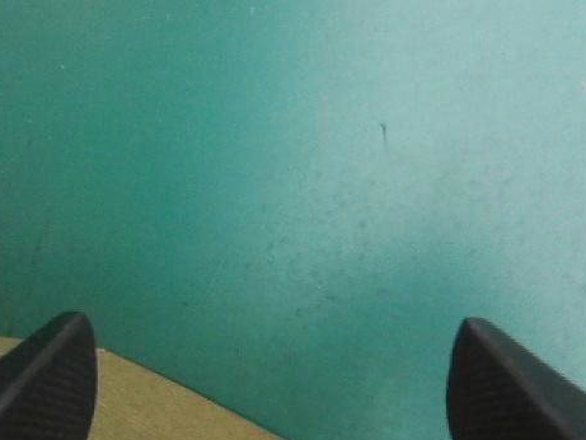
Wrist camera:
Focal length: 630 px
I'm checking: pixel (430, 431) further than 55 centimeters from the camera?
no
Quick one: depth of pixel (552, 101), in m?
0.254 meters, roughly.
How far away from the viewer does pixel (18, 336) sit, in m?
0.297 meters from the camera.
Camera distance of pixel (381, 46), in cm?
Its depth is about 27.0 centimeters.
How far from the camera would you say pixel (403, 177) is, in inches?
10.4 inches or so.
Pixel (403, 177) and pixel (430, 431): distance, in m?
Straight line: 0.102 meters.
